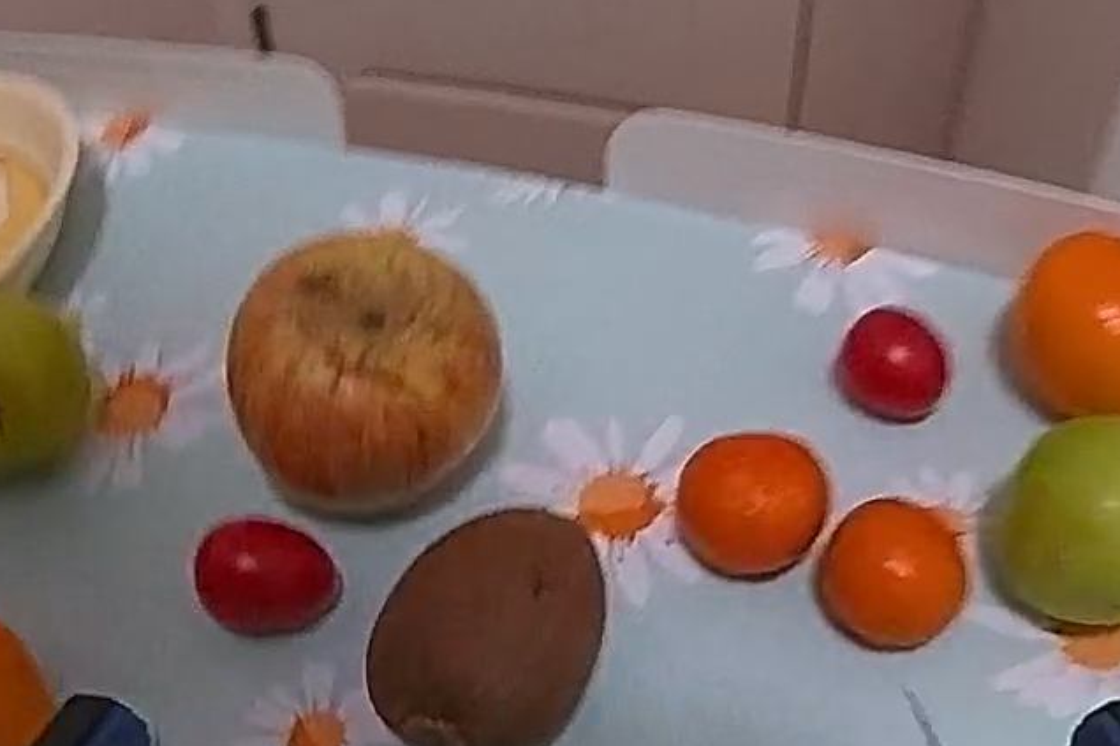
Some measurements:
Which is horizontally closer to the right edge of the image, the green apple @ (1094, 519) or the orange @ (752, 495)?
the green apple
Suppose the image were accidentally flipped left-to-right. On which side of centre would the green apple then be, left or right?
left
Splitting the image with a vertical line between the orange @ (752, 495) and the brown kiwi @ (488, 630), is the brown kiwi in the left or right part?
left
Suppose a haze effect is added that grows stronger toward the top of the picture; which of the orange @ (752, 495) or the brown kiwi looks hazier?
the orange
